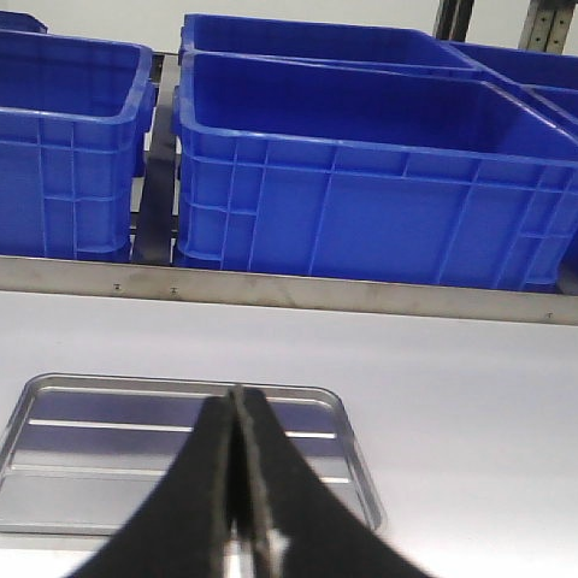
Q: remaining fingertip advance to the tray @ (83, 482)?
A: Roughly 7.4 inches.
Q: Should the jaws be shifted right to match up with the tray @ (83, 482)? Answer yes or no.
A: No.
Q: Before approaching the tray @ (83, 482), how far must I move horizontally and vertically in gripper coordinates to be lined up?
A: Left by 3.4 inches, then down by 6.5 inches.
